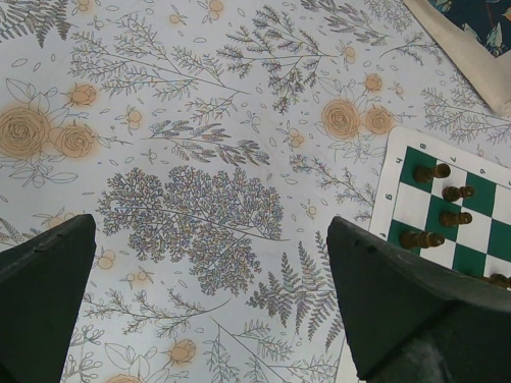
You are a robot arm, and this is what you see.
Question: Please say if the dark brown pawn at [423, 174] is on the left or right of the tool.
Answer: Right

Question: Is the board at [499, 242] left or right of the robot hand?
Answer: Right

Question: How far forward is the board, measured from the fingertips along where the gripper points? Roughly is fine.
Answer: 12cm

